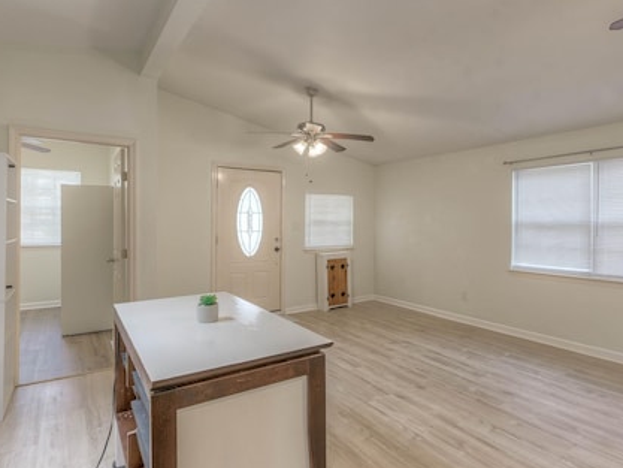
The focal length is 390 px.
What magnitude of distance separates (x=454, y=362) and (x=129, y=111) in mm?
3947

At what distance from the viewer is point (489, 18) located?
238cm

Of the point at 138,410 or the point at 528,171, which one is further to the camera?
the point at 528,171

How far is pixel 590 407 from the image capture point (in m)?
2.71

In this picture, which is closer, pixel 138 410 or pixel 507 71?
pixel 138 410

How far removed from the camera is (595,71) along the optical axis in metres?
2.68

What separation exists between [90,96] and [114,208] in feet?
4.89

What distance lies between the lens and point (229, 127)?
17.9ft

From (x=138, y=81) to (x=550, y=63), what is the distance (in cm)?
366

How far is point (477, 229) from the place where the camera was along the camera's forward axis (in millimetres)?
4901

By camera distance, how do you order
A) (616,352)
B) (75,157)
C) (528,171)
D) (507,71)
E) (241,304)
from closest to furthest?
(241,304) → (507,71) → (616,352) → (528,171) → (75,157)

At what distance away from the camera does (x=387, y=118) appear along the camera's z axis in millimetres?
4492

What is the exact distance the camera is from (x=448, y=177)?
527 cm

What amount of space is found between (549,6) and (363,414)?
9.64 feet

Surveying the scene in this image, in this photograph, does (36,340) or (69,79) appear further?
(36,340)

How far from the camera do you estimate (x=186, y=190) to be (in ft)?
17.1

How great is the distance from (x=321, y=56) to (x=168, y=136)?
8.48 feet

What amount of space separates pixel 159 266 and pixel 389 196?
3.55 m

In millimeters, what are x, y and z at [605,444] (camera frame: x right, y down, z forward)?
(1834, 1310, 2262)

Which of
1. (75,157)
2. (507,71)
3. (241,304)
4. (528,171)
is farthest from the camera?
(75,157)

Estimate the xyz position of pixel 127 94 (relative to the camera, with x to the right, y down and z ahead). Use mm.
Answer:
(-1705, -1327, 3947)

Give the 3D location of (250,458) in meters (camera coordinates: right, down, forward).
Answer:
(-0.22, 0.85, 1.57)

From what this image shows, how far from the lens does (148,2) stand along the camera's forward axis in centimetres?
301
